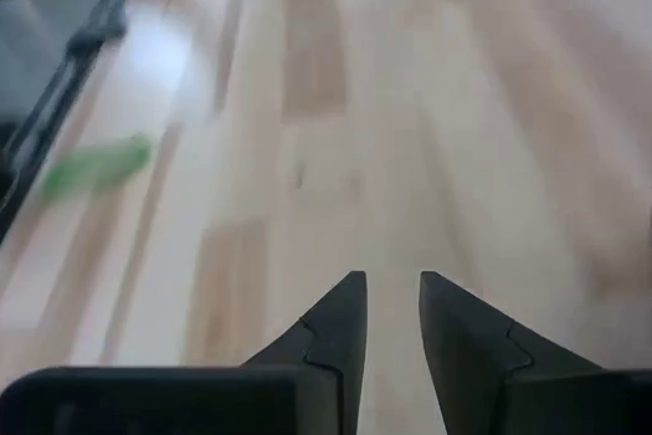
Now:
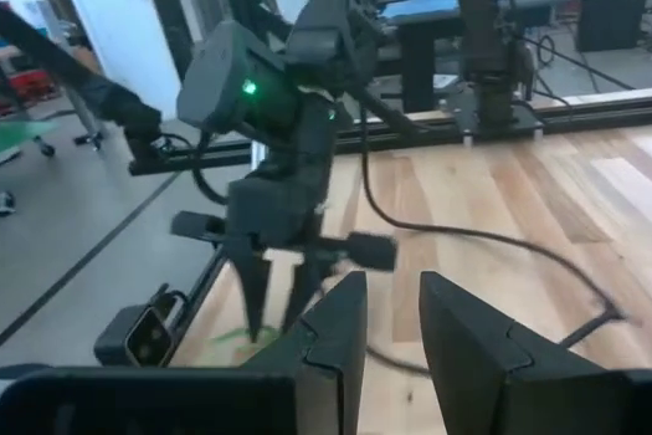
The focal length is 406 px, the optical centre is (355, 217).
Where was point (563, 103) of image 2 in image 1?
out of view
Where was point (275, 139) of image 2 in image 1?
moved
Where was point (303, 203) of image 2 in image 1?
moved
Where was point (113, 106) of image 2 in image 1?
out of view
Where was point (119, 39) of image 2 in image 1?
out of view
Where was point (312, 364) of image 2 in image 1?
on the gripper
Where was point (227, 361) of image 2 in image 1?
[90, 184]
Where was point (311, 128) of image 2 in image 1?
moved
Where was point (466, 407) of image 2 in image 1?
on the gripper
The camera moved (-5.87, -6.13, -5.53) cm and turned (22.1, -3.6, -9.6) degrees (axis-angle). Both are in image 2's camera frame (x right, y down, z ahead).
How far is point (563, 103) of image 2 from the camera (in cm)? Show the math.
Same point in image 1: out of view, so can't triangulate
Depth ≈ 68.8 cm
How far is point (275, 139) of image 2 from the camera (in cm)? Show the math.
Same point in image 1: it moved, so can't triangulate
Depth ≈ 32.0 cm
